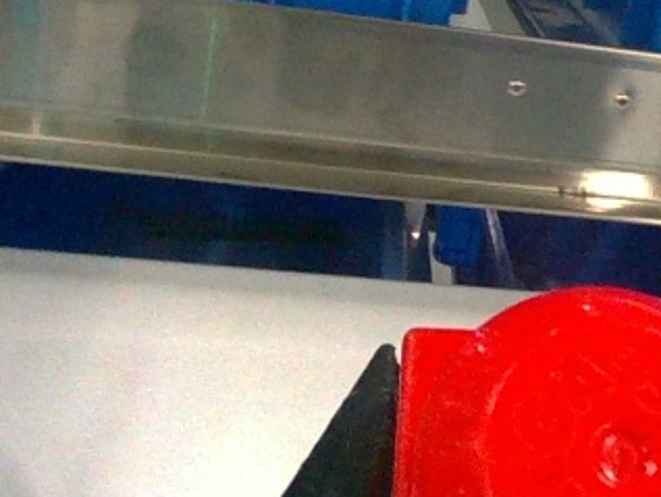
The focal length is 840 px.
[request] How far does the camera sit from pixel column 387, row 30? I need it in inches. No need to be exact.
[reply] about 16 in
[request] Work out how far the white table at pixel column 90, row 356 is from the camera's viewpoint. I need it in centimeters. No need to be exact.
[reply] about 47 cm
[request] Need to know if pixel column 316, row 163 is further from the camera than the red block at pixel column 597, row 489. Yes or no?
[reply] yes
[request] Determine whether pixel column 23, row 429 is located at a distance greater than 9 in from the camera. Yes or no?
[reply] yes
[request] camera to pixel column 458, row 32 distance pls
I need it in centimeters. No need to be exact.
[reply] about 40 cm
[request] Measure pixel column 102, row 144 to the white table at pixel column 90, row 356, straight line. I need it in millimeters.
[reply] about 113 mm
